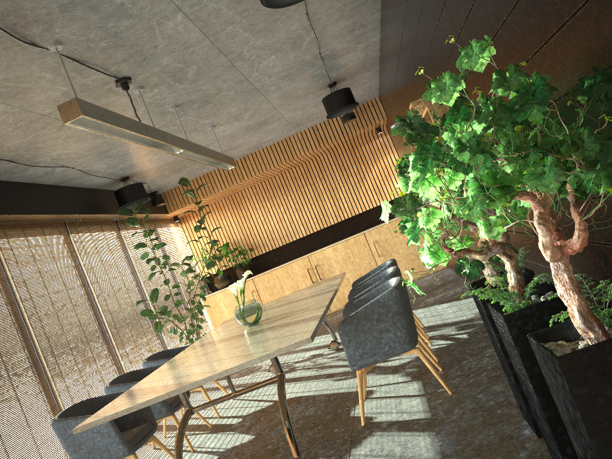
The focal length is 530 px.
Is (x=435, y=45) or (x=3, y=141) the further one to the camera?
(x=3, y=141)

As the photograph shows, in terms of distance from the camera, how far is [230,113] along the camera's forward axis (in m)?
7.10

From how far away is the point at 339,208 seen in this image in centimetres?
1116

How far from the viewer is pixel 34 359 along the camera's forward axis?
5.89 m

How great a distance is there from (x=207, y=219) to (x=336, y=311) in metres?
3.44

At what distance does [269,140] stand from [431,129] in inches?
320

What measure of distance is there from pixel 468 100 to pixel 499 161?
171 centimetres

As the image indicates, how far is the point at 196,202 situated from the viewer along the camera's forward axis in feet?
29.3

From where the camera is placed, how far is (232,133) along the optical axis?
26.9 ft

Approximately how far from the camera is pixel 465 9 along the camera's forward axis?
2.91 m

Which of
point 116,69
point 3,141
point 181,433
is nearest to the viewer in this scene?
point 181,433

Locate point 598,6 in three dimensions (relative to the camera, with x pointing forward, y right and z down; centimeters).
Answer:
(164, 90, -69)

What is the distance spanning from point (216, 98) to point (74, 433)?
398 cm

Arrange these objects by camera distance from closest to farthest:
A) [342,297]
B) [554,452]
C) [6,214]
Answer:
[554,452], [6,214], [342,297]

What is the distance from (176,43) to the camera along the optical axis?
4502 mm

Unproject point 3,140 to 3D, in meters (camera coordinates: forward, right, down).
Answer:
(5.02, -2.86, -0.84)

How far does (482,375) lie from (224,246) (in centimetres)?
770

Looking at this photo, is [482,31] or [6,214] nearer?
[482,31]

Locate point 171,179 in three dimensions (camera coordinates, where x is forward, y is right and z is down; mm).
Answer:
(9606, -2443, -904)

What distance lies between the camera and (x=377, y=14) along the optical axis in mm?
5744

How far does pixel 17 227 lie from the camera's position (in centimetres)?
638

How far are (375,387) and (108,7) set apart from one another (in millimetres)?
3853

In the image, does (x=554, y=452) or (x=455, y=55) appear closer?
(x=554, y=452)
